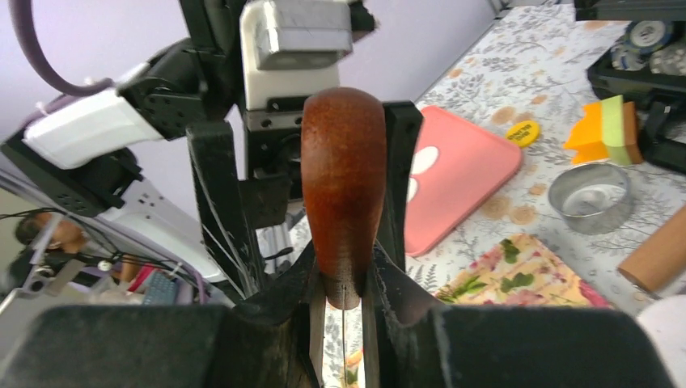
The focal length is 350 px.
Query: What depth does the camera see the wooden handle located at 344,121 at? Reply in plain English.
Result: From the viewpoint of this photo, the wooden handle located at 344,121 is 0.065m away.
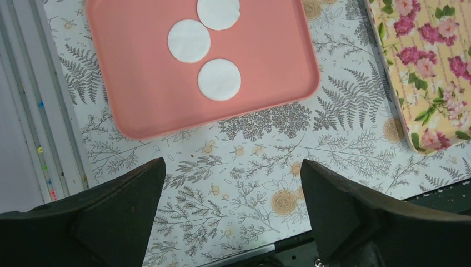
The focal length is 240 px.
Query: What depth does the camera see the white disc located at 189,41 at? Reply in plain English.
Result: From the viewpoint of this photo, the white disc located at 189,41 is 0.346m away.
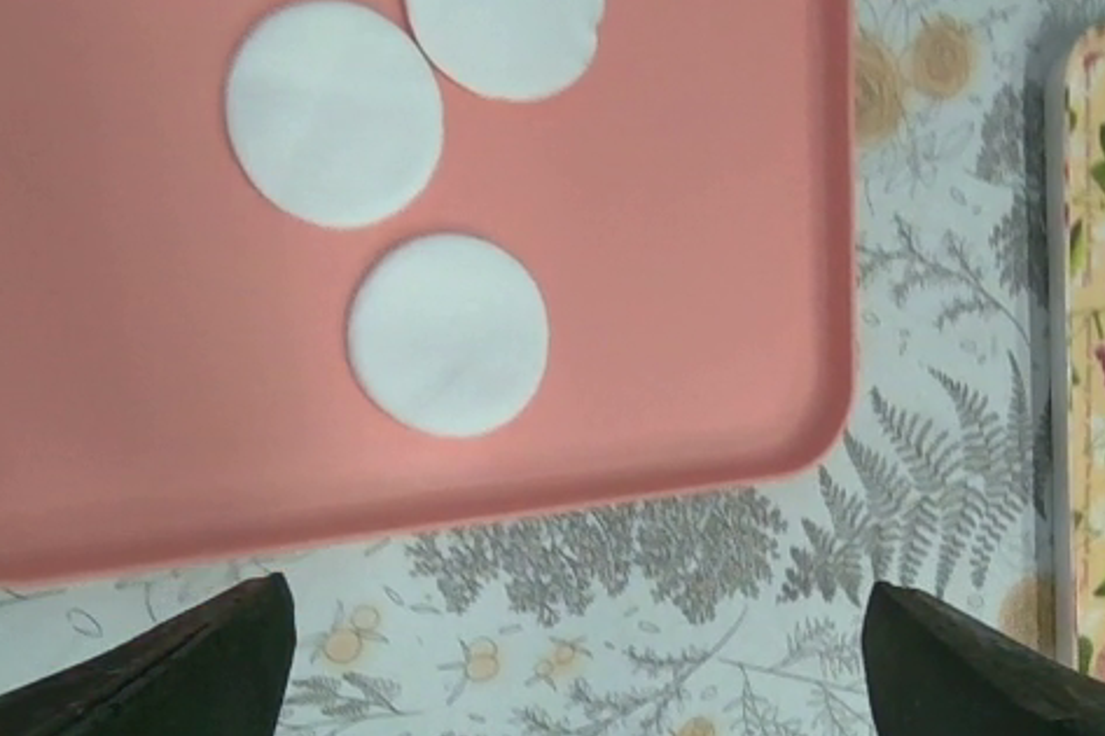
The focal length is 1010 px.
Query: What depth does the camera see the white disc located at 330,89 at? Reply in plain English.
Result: From the viewpoint of this photo, the white disc located at 330,89 is 0.286m away.
